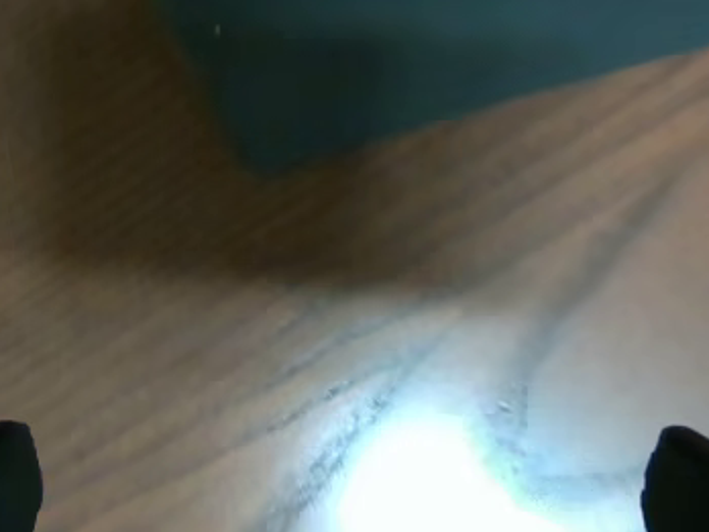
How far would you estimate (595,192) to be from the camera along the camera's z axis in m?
0.177

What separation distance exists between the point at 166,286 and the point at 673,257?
13.6 centimetres

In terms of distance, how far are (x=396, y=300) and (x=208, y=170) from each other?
61 millimetres

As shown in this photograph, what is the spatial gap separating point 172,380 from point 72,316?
0.031 m

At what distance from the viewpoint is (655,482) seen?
0.096m

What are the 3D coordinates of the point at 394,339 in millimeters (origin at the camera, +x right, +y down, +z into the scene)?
(10, 19, 179)

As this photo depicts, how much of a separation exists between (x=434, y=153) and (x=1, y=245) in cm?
11.8

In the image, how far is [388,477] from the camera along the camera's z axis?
18.3 cm

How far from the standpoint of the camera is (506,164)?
176 mm

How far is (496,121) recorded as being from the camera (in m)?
0.175

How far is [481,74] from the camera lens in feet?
0.568

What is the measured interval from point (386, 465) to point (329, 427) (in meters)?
0.019

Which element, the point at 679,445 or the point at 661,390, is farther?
the point at 661,390

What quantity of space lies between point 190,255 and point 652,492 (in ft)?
0.399

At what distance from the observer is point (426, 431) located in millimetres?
182

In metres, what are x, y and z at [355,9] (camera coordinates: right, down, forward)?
(0.000, -0.067, 0.170)

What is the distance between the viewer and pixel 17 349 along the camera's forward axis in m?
0.176

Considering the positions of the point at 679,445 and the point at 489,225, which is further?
the point at 489,225

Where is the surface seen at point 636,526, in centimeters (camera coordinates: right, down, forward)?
(7.7, 7.1, 18.7)

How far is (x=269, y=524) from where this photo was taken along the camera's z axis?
0.183 m
